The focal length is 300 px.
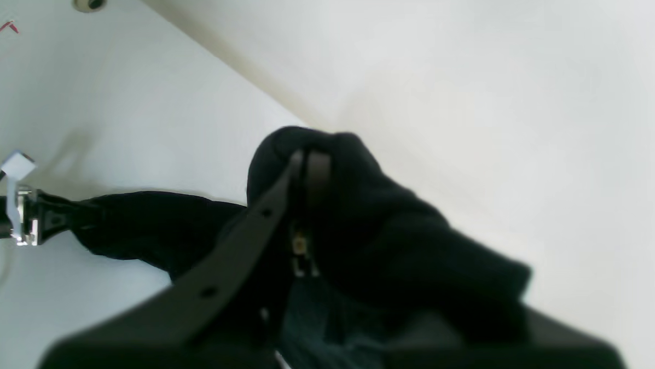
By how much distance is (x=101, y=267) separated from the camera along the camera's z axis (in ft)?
1.508

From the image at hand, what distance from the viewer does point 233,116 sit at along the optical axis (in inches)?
24.21

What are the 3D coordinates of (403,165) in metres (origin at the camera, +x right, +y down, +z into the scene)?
(0.165, -0.041, 0.647)

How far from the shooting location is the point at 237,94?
2.087ft

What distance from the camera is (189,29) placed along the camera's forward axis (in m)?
0.676

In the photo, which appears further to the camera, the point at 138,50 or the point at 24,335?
the point at 138,50

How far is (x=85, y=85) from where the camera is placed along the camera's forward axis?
570 millimetres

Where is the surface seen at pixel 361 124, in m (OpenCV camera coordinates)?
(0.073, -0.128, 0.635)

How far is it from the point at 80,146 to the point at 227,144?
24.2cm

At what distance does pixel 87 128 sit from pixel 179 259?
0.312 metres

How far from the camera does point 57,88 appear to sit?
1.825 ft

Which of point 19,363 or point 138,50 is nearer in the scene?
point 19,363

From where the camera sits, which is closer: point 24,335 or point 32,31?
point 24,335

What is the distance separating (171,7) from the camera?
2.221 feet

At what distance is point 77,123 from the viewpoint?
54.1 centimetres

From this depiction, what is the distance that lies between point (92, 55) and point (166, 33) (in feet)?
0.480

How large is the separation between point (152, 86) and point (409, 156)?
53.5 centimetres

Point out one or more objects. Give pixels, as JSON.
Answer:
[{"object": "shirt", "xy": [394, 232]}]
